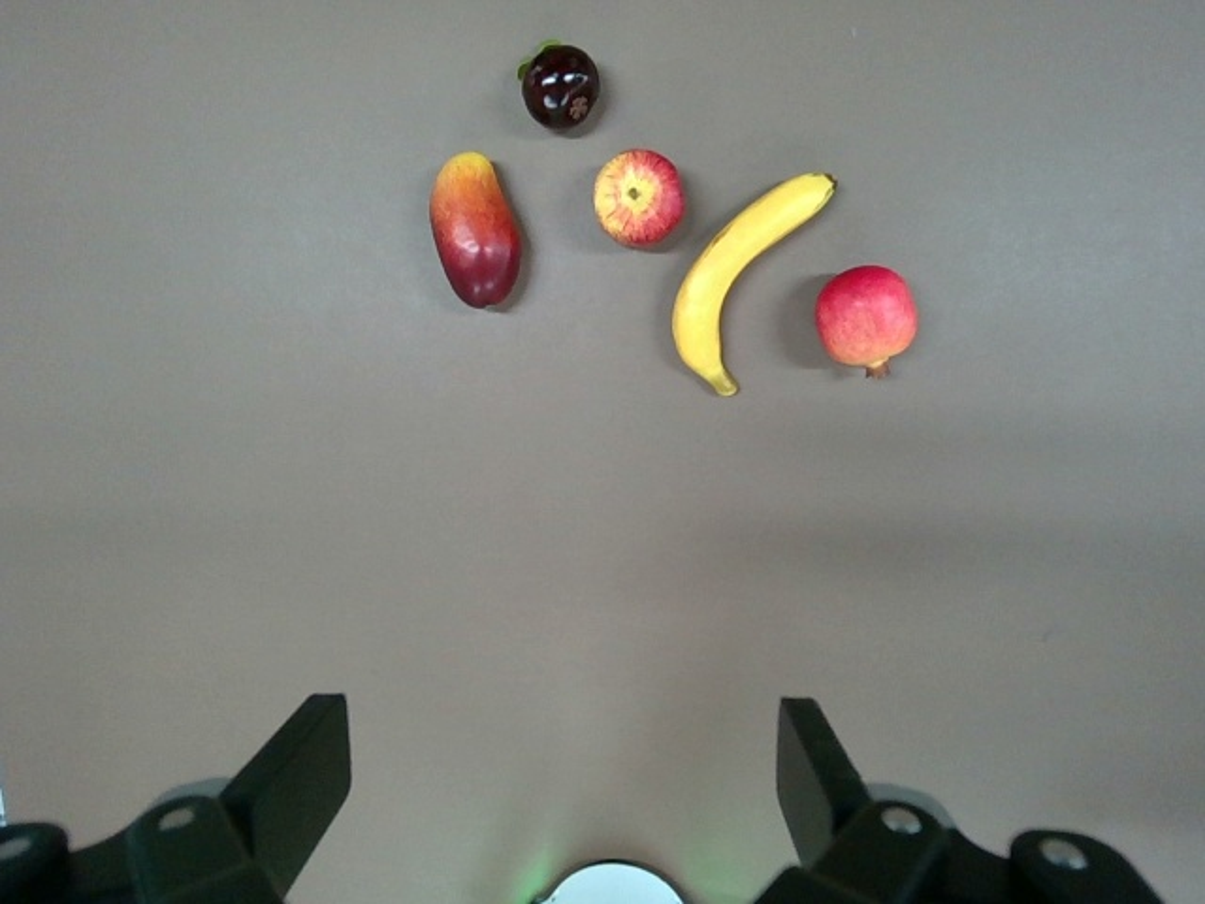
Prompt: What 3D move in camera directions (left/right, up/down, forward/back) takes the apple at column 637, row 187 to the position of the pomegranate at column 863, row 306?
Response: right by 16.9 centimetres, down by 9.0 centimetres, back by 0.4 centimetres

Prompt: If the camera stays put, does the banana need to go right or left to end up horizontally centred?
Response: left

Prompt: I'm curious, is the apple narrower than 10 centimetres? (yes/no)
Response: yes

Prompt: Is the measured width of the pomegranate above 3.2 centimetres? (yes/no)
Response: yes

